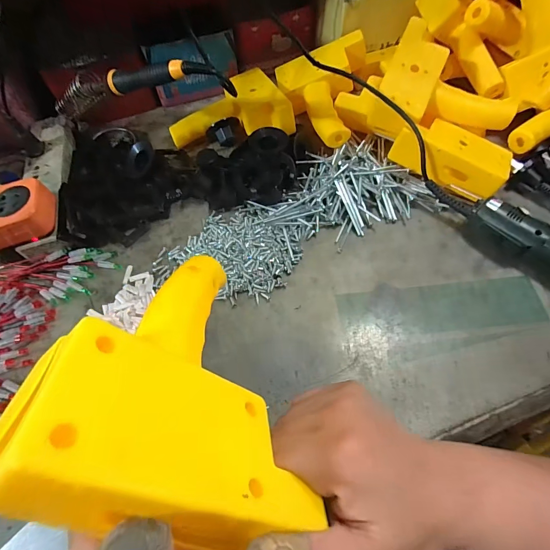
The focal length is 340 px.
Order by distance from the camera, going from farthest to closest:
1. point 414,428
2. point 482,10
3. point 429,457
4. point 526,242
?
point 482,10 → point 526,242 → point 414,428 → point 429,457

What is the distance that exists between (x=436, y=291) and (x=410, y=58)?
27.2 centimetres

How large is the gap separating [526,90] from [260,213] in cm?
36.1

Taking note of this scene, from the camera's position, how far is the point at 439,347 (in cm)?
32.8

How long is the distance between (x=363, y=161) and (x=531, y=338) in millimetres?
262

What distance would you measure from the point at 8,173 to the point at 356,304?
0.485 m

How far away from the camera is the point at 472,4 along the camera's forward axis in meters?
0.401

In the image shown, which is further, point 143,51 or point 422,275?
point 143,51

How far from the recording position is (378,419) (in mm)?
181

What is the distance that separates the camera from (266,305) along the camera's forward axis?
355 millimetres

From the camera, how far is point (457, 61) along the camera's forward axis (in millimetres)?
451

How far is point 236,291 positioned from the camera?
359 millimetres

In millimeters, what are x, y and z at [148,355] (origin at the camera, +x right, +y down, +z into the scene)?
(-54, 35, 145)

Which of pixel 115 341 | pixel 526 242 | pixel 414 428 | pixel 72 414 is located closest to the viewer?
pixel 72 414

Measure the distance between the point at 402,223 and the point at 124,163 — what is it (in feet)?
1.187

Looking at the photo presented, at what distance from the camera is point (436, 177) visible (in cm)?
39.4

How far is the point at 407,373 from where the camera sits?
1.040 ft

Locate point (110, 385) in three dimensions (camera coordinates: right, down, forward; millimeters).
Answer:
(-60, 41, 124)

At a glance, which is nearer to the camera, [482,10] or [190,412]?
[190,412]

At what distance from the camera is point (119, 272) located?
38.1cm

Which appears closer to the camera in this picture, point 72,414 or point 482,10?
point 72,414

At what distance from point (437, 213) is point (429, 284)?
9.9 centimetres

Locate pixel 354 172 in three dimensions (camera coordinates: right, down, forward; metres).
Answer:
(0.097, -0.125, 0.412)
